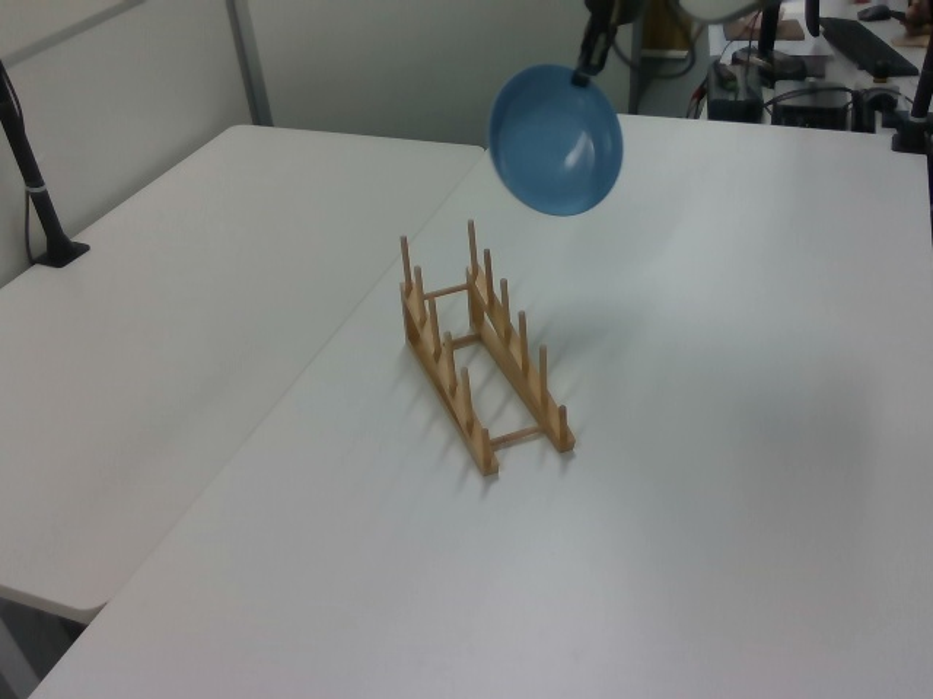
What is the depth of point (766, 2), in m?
0.87
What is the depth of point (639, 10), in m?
1.04
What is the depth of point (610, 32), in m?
1.06
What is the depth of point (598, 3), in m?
1.04
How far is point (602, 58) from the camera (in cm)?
107.6
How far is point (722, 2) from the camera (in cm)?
87.3
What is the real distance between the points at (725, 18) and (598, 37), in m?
0.21
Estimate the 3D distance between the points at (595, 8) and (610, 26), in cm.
2.8
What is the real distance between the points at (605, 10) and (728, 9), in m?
0.20
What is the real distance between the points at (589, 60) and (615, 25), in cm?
4.9
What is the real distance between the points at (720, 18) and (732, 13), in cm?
1.2
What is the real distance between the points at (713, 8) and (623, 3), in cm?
16.9
